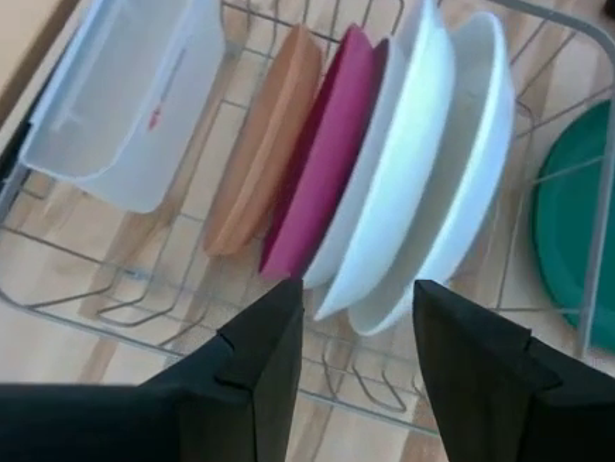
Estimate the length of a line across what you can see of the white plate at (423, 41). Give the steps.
True size ≈ 16.5 cm
Edges: (360, 298), (439, 16)
Size in pixels = √((439 - 360)² + (298 - 16)²) = 293 px
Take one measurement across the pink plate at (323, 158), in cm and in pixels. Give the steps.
True size ≈ 16.2 cm
Edges: (274, 279), (370, 44)
Size in pixels = √((370 - 274)² + (279 - 44)²) = 254 px
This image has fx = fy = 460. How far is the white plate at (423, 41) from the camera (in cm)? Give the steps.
Distance from the camera = focal length · true size / size in pixels = 460 · 16.5 / 293 = 25.9 cm
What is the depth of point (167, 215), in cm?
41.9
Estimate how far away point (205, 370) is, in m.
0.063
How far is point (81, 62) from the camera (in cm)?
29.9
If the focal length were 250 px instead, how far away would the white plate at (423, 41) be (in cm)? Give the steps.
Distance from the camera = focal length · true size / size in pixels = 250 · 16.5 / 293 = 14.1 cm
